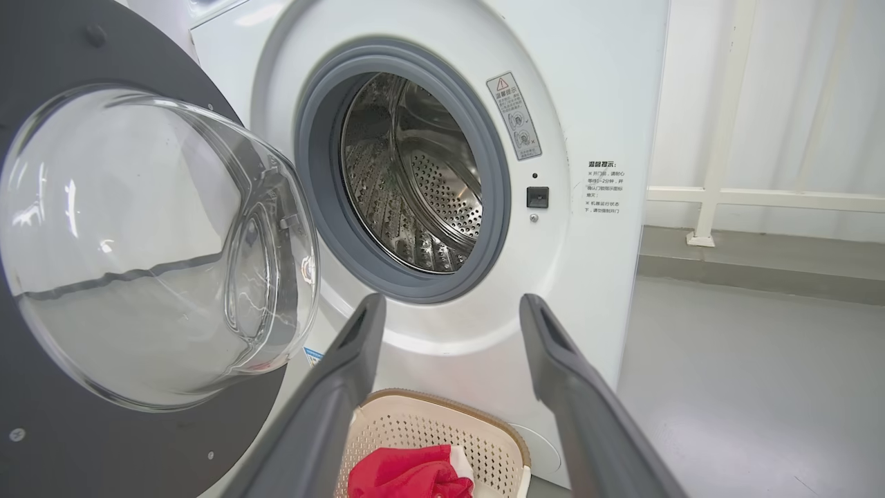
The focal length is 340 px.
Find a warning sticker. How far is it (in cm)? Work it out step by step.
Pixel: (502, 85)
Edges: (498, 76), (532, 157)
Apparent size = sqrt((532 - 498)**2 + (157 - 76)**2) = 88 px
Physical size ~ 8.4 cm
Depth = focal length * physical size / apparent size = 340 * 8.4 / 88 = 32.5 cm
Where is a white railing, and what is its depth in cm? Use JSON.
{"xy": [711, 196], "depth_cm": 101.7}
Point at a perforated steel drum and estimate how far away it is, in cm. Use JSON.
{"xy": [410, 171], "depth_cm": 87.0}
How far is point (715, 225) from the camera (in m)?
1.16
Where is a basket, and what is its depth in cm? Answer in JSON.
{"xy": [404, 419], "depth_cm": 60.3}
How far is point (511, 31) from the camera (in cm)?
28.7
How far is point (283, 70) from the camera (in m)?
0.45
